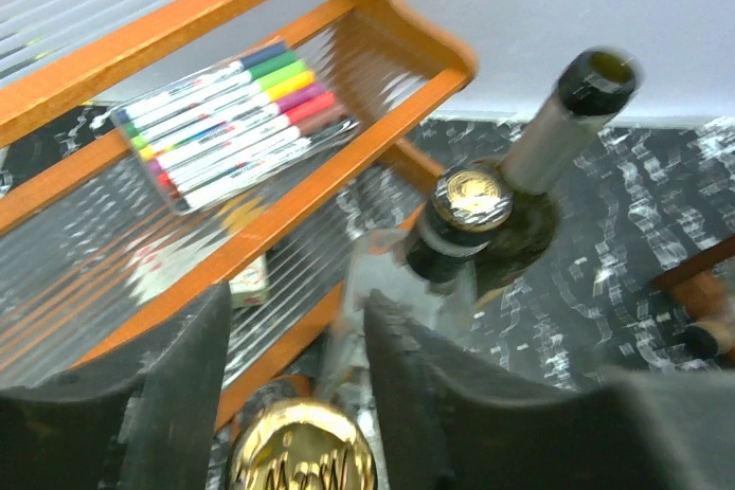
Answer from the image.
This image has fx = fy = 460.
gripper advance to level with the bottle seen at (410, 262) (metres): 0.04
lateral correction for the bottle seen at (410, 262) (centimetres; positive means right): +5
